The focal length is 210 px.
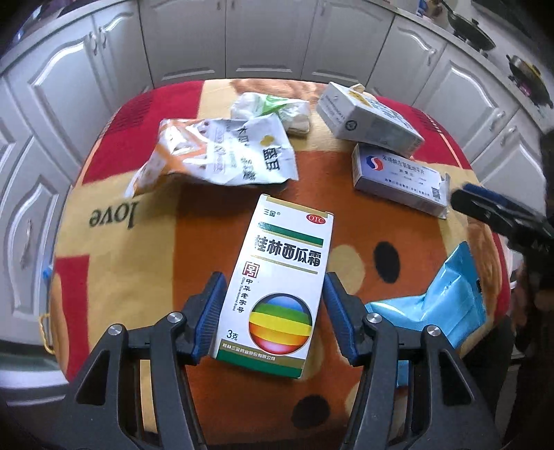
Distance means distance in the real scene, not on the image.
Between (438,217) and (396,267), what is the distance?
96 mm

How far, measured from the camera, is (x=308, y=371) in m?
0.12

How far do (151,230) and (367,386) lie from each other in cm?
16.8

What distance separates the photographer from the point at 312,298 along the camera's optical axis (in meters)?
0.11

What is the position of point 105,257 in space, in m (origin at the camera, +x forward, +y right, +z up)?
(0.134, -0.138, -0.026)

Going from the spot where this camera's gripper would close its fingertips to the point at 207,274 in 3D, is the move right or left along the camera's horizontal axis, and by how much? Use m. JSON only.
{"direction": "left", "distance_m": 0.046}

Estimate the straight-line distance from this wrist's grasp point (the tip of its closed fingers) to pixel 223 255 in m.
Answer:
0.04

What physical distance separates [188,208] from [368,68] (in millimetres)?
1503

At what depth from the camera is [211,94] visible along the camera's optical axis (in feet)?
0.75

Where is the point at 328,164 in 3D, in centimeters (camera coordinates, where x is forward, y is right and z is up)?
(19.1, 5.1, 5.8)

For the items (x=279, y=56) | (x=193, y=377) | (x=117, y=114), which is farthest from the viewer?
(x=279, y=56)

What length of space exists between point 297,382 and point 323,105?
0.22m

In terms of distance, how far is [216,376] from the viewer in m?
0.11

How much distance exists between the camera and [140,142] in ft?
0.61

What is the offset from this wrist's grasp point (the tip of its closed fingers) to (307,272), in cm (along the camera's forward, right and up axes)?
(-1.2, 1.9, 0.9)

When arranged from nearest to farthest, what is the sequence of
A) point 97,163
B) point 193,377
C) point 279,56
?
point 193,377, point 97,163, point 279,56

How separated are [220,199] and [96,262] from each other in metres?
0.12

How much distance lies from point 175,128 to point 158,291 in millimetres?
126

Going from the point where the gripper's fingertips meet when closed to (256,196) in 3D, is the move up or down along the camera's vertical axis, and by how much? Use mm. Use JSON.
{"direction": "up", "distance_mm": 58}

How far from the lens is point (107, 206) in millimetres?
152

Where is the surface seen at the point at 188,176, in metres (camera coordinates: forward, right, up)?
(0.130, -0.056, 0.032)

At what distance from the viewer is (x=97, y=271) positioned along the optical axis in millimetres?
127

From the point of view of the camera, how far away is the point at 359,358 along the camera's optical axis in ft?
0.21

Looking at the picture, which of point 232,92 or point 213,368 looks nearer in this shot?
point 213,368

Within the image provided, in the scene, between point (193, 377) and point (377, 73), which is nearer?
point (193, 377)

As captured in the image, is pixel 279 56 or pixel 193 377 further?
pixel 279 56

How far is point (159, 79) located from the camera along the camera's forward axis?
3.044ft
